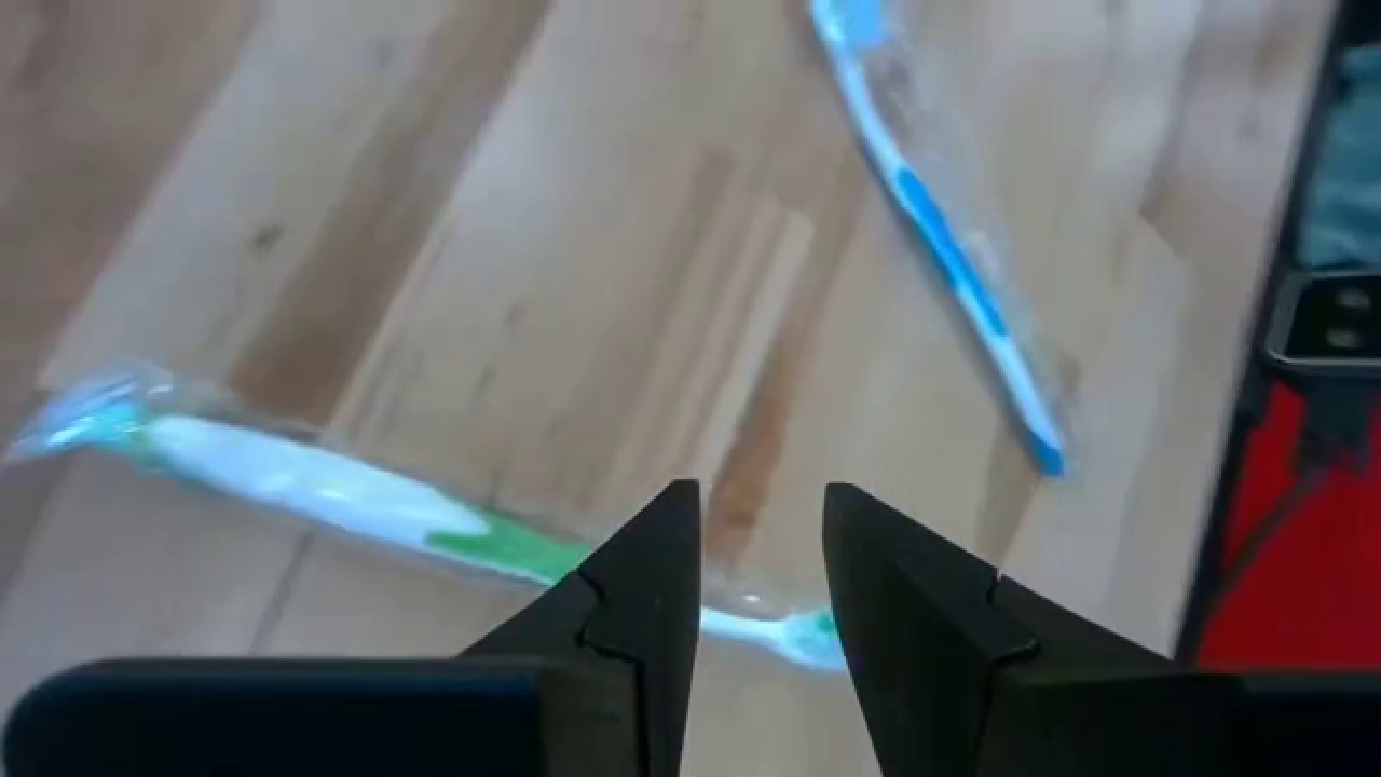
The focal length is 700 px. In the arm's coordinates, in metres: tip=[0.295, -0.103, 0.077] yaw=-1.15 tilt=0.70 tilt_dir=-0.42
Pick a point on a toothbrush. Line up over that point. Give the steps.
Toothbrush: pixel (846, 44)
Going straight down, the gripper lands at: (590, 499)
Gap right in the image ≈ 0.071 m
Gap up in the image ≈ 0.129 m
Image right, in the arm's axes = (cos(yaw), sin(yaw)) = (cos(-1.15), sin(-1.15)) = (0.408, -0.913)
Image up, in the arm's axes = (-sin(yaw), cos(yaw)) = (0.913, 0.408)
Move = gap right × image right + gap up × image up = 0.071 × (0.408, -0.913) + 0.129 × (0.913, 0.408) = (0.147, -0.012) m
Goal = tip + move = (0.295, -0.103) + (0.147, -0.012) = (0.442, -0.115) m
Length of the move = √(0.147² + (-0.012)²) = 0.147 m
Lined up to begin with (within 0.02 m)? 0.147 ≥ 0.02, so no
